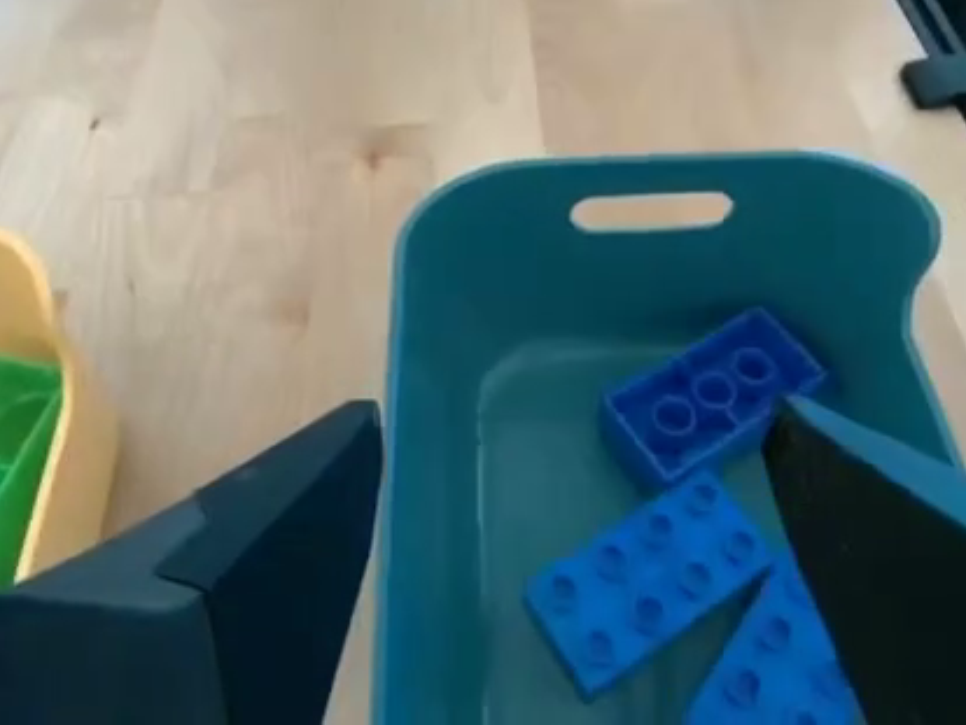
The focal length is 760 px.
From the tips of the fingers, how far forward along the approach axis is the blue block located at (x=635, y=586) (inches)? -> approximately 2.6 in
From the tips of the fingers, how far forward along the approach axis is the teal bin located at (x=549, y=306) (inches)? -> approximately 5.3 in
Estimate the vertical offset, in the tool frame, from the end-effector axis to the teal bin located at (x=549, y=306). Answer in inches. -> 1.0 in down
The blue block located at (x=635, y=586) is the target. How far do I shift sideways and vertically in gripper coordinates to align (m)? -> 0.024 m to the right; 0.080 m down
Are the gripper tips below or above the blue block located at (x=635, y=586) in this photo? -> above
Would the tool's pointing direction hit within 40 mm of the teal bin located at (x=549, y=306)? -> yep
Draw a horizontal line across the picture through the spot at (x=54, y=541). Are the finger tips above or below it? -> above
